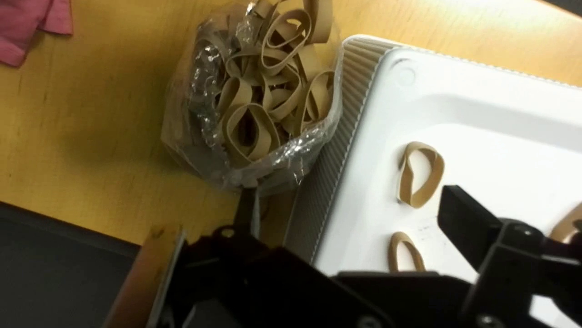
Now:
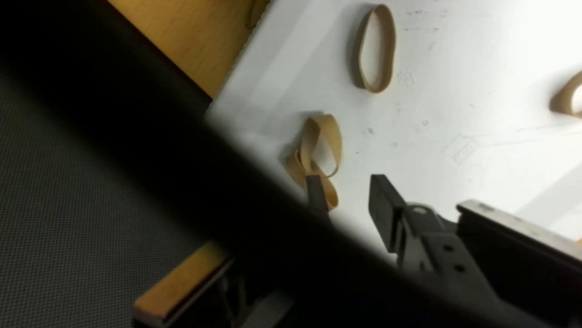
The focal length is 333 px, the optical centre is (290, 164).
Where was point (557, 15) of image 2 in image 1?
[510, 215]
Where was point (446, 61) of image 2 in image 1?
[447, 262]
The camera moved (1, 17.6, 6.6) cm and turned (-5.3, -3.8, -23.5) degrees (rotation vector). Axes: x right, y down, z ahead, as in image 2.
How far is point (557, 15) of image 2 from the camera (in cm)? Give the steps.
Same point in image 1: (510, 215)
Lens distortion: small
Without the rotation = (510, 215) rotated by (5.3, 3.8, 23.5) degrees = (503, 276)
Shift in y = 276 - 15 = 261 px
Pixels from centre = 276 - 164 = 112 px
Depth = (focal length * move down - pixels from centre * move ahead) / shift = (333 * 17.6 - 112 * 6.6) / 261 = (5860.8 - 739.2) / 261 = 5121.6 / 261 = 19.6 cm
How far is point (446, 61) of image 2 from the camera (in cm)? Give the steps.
Same point in image 1: (447, 262)
Lens distortion: small
Without the rotation = (447, 262) rotated by (5.3, 3.8, 23.5) degrees = (422, 291)
Shift in y = 291 - 61 = 230 px
Pixels from centre = 291 - 164 = 127 px
Depth = (focal length * move down - pixels from centre * move ahead) / shift = (333 * 17.6 - 127 * 6.6) / 230 = (5860.8 - 838.2) / 230 = 5022.6 / 230 = 21.8 cm
